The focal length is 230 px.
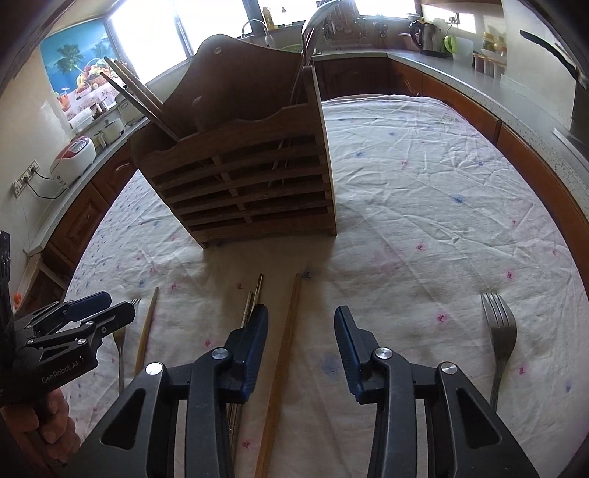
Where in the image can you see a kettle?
[423,35]

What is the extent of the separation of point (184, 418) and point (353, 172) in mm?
294

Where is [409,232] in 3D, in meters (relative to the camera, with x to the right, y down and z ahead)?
(0.098, -0.018, 0.183)

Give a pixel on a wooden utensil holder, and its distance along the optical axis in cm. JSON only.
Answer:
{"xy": [239, 176], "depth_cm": 15.5}

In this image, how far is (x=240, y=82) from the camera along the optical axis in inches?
5.54

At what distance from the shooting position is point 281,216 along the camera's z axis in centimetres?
18.8

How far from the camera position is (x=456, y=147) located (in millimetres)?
242

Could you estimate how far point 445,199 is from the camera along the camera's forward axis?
0.194 metres

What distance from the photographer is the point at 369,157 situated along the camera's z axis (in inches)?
10.16

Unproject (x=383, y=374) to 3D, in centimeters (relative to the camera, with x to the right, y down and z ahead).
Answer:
(3.0, 4.4, 6.9)

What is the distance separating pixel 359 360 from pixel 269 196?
13.3 cm

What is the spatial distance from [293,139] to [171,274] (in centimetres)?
18.3

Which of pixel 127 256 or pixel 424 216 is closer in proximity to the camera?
pixel 424 216

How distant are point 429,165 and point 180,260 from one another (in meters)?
0.309

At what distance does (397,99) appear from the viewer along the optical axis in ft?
1.200

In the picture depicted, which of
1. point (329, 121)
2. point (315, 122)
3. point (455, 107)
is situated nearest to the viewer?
point (315, 122)

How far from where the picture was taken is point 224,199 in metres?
0.172

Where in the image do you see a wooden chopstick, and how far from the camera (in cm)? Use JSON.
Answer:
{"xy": [285, 349], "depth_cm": 14.9}

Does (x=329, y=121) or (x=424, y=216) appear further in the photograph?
(x=329, y=121)

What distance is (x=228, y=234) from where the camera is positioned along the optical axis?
0.208 m
